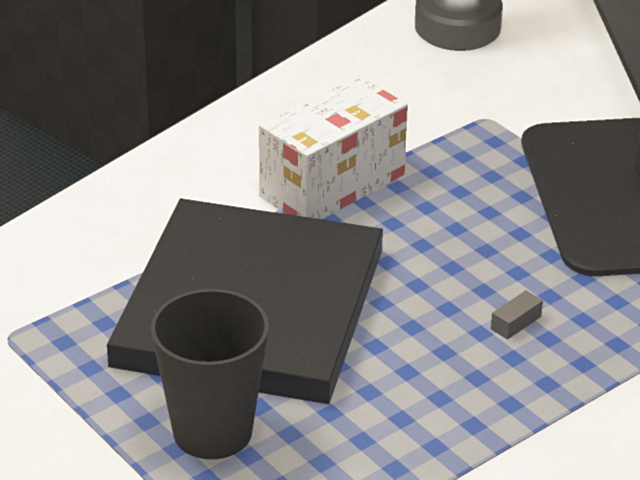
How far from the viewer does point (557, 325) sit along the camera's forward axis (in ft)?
5.12

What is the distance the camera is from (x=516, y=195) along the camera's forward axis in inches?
66.94

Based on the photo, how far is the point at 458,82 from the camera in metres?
1.85

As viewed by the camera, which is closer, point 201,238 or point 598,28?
point 201,238

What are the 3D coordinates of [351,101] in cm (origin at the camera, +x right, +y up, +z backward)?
(2.7, 12.0, -167.6)

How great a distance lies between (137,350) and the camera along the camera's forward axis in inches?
58.71

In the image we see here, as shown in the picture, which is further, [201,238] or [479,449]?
[201,238]

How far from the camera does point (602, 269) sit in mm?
1604

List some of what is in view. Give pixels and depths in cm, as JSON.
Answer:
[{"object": "block", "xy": [516, 314], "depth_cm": 154.2}, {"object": "box", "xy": [270, 269], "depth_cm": 157.1}]

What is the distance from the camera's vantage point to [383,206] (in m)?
1.69

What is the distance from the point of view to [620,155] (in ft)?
5.69

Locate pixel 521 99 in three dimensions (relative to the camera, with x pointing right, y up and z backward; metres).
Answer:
(0.191, 0.133, -1.827)

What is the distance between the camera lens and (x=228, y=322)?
1433 mm

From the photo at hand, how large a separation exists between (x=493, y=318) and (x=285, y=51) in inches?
62.02

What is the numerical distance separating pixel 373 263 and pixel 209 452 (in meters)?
0.25

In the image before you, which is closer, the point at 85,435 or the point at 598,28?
the point at 85,435

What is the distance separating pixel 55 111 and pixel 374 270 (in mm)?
1607

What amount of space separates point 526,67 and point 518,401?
0.49 m
